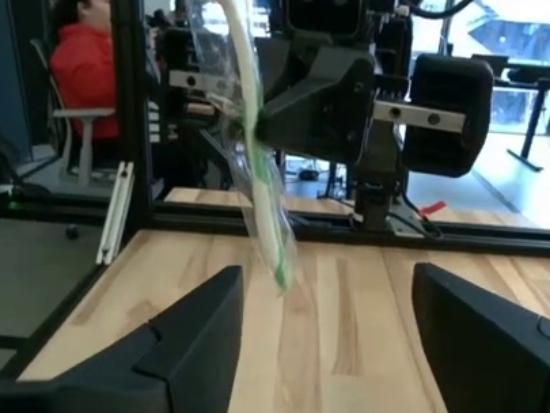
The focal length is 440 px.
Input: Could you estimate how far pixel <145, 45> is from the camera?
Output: around 598 mm
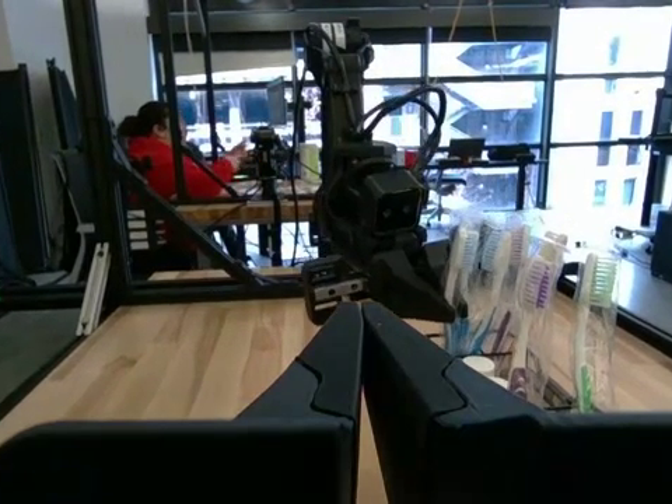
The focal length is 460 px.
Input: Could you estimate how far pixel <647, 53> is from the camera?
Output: around 4255 mm
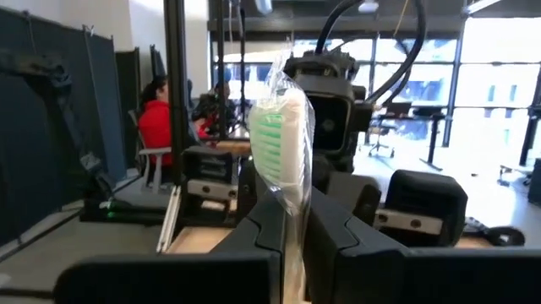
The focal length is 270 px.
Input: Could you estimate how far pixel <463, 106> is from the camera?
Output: around 4032 mm
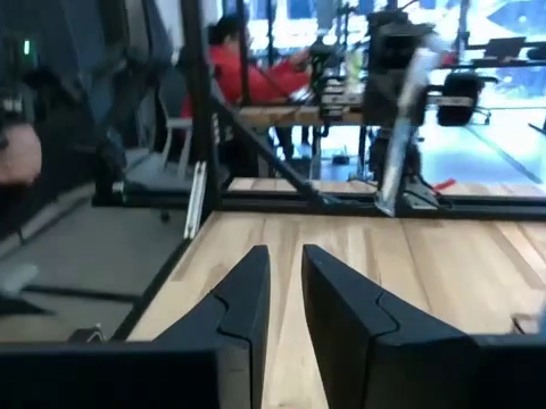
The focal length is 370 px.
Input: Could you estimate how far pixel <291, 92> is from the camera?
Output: around 1832 mm
